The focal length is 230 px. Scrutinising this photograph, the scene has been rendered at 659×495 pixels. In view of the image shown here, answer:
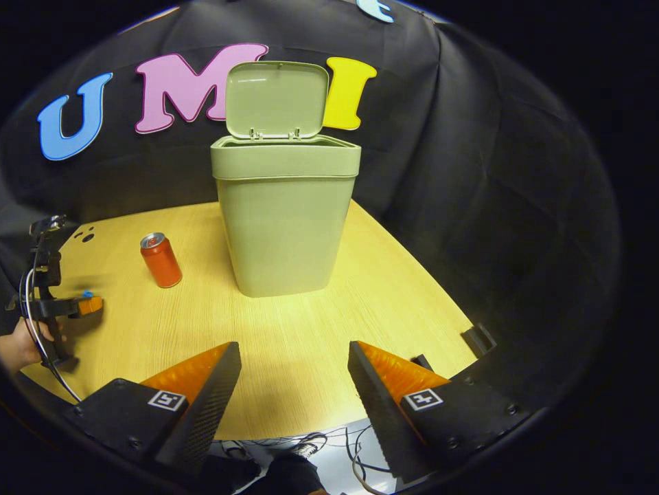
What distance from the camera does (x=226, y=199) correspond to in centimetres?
26.0

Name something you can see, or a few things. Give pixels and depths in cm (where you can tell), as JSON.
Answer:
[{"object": "bin", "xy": [284, 220], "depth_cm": 29.9}, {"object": "blue paper", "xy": [88, 294]}, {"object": "can", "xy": [160, 260], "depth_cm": 32.9}, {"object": "dark clip", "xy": [478, 338]}]

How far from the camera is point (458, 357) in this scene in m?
0.318

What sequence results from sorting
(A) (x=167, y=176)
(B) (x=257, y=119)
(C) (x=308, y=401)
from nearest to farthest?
(C) (x=308, y=401), (B) (x=257, y=119), (A) (x=167, y=176)

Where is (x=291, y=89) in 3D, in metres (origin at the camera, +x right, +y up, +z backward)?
(-0.055, 0.347, -0.319)

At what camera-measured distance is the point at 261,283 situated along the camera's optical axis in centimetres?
36.8

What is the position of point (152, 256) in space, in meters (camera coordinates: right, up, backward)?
(-0.325, -0.017, -0.315)

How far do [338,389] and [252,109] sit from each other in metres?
0.558

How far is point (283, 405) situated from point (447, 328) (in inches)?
13.33

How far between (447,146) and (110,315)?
1.087m

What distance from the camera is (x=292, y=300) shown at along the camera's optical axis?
394 mm

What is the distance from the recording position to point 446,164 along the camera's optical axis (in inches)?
25.88

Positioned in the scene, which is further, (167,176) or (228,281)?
(167,176)

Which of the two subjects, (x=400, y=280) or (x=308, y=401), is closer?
(x=308, y=401)

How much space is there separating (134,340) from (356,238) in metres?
0.569

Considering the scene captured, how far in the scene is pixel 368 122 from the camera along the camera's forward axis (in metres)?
0.605

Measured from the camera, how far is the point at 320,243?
0.348 m

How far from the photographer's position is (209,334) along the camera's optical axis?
0.300 m
